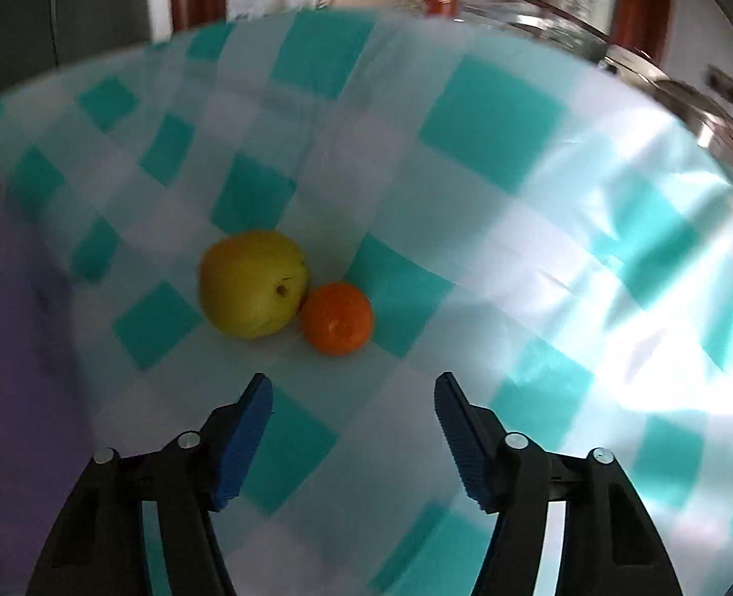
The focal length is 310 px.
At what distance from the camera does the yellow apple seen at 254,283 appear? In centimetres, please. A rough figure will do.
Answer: 15 cm
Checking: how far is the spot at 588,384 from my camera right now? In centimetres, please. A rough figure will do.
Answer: 16 cm
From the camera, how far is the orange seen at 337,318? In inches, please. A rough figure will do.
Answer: 6 in
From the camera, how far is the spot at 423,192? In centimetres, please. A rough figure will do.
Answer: 16 cm
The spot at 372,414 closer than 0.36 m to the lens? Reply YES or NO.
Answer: YES
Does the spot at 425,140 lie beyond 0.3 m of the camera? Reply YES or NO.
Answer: NO
